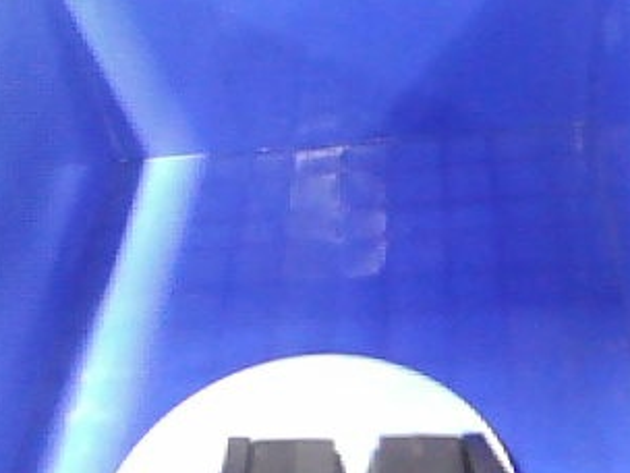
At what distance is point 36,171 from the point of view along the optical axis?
0.565 m

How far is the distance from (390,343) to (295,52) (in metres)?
0.198

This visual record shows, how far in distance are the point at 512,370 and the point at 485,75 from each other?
0.199 m

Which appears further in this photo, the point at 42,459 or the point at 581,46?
the point at 581,46

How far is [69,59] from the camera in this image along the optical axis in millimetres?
620

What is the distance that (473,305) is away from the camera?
0.542m

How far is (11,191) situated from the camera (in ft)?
1.759

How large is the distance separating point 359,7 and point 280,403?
24.1 centimetres

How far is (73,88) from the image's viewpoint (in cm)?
62.3

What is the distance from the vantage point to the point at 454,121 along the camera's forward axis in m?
0.642

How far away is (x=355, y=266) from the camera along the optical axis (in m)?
0.582

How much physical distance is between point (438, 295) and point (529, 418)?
0.095m

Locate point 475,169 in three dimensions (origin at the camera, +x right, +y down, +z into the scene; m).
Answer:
(0.099, -0.042, 0.629)

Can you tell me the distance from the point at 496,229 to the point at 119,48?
0.843ft

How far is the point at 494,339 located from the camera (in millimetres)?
522

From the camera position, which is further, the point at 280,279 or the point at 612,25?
the point at 280,279

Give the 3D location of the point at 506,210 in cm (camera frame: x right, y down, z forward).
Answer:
(11.2, -1.5, 59.4)

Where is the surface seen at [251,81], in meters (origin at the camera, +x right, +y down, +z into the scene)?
(-0.040, -0.097, 0.641)

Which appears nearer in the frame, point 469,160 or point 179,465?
point 179,465

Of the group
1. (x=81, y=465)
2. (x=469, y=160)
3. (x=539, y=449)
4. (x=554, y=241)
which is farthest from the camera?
(x=469, y=160)

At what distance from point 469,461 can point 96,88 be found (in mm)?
579

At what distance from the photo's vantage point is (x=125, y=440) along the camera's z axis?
20.36 inches

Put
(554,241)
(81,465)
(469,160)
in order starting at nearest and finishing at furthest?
(81,465) → (554,241) → (469,160)
